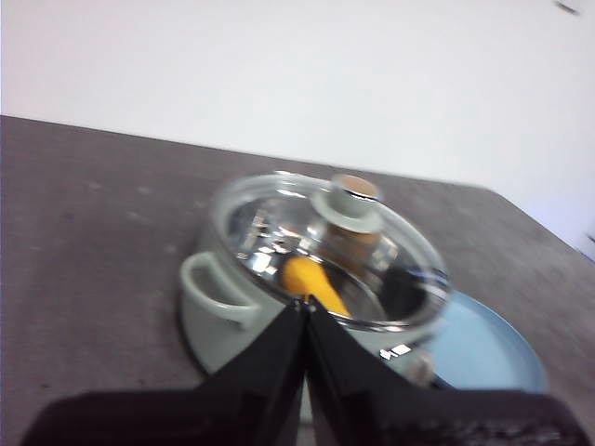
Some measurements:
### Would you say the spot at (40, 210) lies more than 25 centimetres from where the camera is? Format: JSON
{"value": true}

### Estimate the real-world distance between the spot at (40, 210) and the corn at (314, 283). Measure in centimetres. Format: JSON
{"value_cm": 34.7}

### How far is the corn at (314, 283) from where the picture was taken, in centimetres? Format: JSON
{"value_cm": 42.2}

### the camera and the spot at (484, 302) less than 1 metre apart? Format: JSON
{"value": true}

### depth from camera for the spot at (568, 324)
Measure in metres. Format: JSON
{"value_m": 0.682}

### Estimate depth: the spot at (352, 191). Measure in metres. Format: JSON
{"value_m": 0.368}

